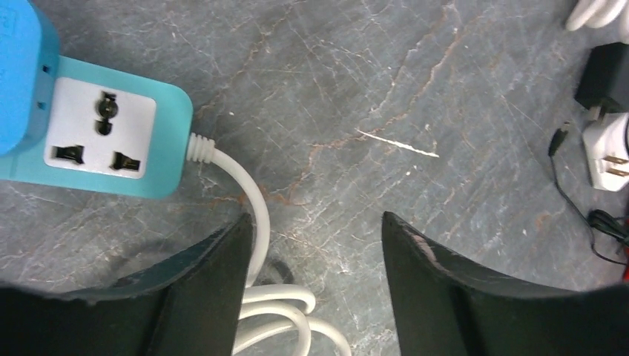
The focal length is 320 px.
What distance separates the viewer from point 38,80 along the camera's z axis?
10.5 centimetres

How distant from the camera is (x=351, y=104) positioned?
19.6 centimetres

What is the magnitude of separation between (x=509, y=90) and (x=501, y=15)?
5.5 centimetres

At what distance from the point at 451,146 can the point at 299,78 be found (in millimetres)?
122

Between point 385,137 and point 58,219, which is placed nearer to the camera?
point 58,219

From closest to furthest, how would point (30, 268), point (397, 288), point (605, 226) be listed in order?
point (397, 288) → point (30, 268) → point (605, 226)

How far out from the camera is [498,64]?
0.238 metres

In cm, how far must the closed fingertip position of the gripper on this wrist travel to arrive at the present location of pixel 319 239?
5.5

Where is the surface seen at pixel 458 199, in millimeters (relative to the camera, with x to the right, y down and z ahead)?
(104, 15, 240)

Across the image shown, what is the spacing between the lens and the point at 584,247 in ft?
1.027

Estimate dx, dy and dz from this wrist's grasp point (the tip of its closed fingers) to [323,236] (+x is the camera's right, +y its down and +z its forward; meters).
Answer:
(0.004, 0.018, 0.052)

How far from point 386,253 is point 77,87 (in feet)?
0.447

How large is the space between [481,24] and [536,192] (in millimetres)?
149

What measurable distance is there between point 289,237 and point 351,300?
66mm

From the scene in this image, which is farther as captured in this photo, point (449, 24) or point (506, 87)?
point (506, 87)

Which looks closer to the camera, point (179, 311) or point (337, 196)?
point (179, 311)

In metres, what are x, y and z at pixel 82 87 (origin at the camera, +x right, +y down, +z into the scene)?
(-0.089, -0.034, 0.120)

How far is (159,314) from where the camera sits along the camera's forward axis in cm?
6.1

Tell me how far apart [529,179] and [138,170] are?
287mm

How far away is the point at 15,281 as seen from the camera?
0.145 m

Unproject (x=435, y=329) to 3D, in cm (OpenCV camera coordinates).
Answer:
(2.9, 3.8, 8.1)

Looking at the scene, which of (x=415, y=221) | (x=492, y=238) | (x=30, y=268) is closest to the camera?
(x=30, y=268)

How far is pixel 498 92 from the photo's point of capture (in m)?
0.241

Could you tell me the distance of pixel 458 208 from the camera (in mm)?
242

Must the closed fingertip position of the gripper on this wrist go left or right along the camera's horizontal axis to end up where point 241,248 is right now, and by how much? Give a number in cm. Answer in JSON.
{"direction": "left", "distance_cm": 2.8}

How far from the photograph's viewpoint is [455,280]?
74 mm

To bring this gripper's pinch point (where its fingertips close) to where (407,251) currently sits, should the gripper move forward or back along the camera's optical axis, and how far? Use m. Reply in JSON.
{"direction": "back", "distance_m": 0.046}
